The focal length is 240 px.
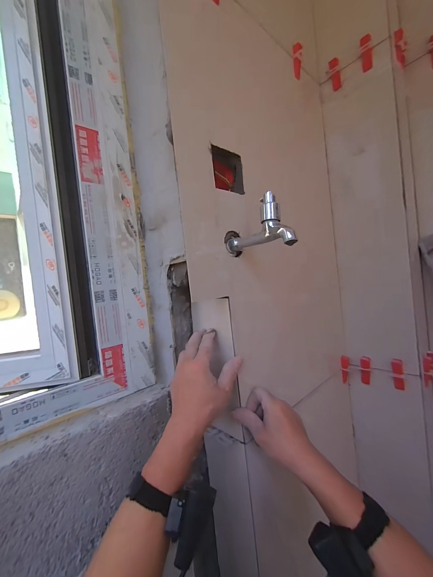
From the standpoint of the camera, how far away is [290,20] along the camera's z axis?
0.654m

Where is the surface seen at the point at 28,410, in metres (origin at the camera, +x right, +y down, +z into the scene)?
(-0.275, 0.178, 0.351)

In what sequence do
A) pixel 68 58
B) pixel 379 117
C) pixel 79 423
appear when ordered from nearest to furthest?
1. pixel 79 423
2. pixel 68 58
3. pixel 379 117

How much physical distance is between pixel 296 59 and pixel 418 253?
0.568 meters

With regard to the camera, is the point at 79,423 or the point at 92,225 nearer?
the point at 79,423

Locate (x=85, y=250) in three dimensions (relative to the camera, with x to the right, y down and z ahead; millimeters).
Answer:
(-227, -66, 418)

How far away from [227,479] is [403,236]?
63.6 cm

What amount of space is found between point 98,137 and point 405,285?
722mm

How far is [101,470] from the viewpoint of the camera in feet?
1.192

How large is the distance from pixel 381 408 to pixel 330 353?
0.175m

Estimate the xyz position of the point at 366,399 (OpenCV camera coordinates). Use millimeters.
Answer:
(410, 302, 655)

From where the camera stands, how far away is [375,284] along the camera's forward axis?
61.3 centimetres

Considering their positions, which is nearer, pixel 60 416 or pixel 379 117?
pixel 60 416

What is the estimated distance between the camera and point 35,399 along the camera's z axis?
35.7cm

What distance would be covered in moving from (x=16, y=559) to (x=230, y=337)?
0.382 metres

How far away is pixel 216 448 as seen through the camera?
1.461 ft

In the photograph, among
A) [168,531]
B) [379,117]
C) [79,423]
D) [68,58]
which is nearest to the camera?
[168,531]

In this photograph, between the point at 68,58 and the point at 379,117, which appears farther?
the point at 379,117

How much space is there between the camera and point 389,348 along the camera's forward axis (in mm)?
605

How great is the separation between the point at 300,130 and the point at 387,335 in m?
0.608

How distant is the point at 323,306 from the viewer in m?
0.720

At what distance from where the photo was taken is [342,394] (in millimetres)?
690

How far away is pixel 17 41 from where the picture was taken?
0.396 metres
